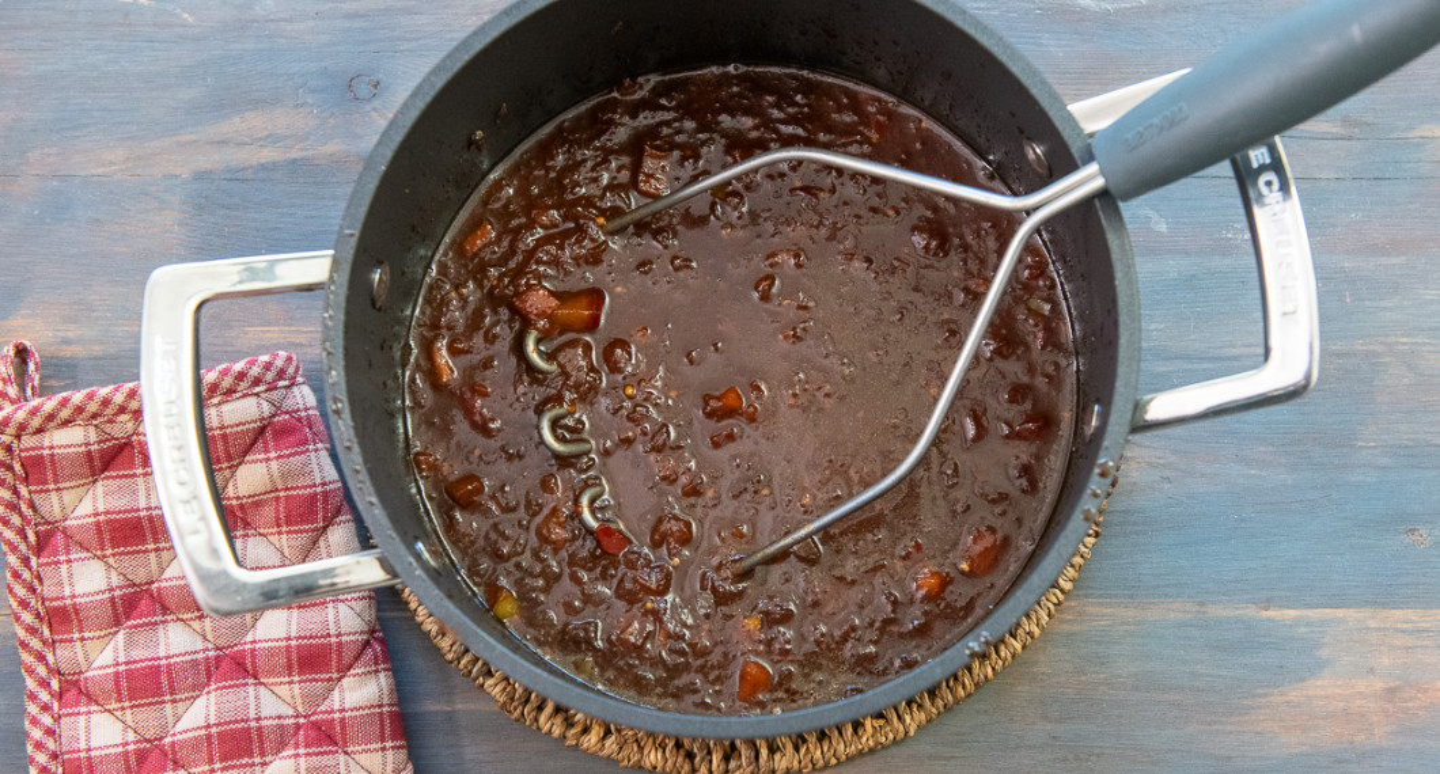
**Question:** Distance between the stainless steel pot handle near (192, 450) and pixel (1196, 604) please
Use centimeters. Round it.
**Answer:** 33 centimeters

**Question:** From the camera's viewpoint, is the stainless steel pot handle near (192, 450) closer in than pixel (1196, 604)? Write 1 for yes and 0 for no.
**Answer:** 1

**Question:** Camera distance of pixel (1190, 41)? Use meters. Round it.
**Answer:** 0.45 meters

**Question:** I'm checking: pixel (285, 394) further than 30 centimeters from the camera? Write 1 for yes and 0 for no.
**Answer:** 1

